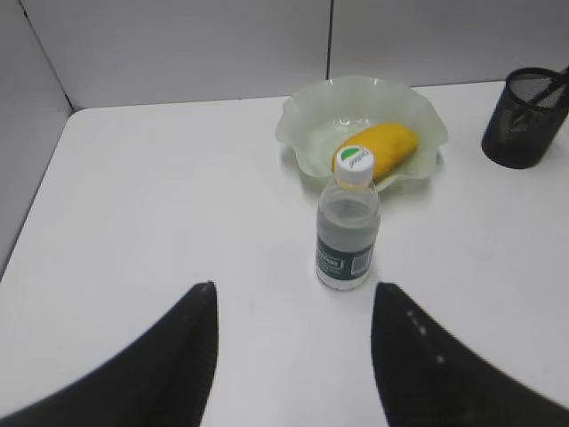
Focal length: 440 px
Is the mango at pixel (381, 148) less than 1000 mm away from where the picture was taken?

Yep

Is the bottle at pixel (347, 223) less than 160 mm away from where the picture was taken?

Nope

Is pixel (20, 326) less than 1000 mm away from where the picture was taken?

Yep

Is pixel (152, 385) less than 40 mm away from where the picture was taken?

Nope

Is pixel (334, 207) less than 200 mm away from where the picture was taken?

Nope

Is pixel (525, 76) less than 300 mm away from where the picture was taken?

Nope

